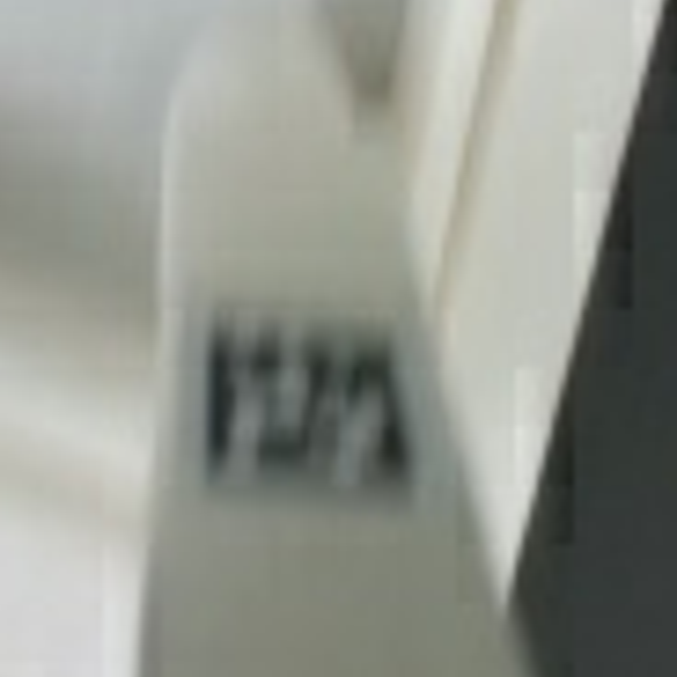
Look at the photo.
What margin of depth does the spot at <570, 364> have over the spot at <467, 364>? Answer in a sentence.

The extra depth of the spot at <570, 364> over the spot at <467, 364> is 3.7 centimetres.

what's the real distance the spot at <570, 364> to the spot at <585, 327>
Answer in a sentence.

Measured point to point, the spot at <570, 364> and the spot at <585, 327> are 0.5 centimetres apart.

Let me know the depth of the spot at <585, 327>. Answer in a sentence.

In this image, the depth of the spot at <585, 327> is roughly 21.7 centimetres.

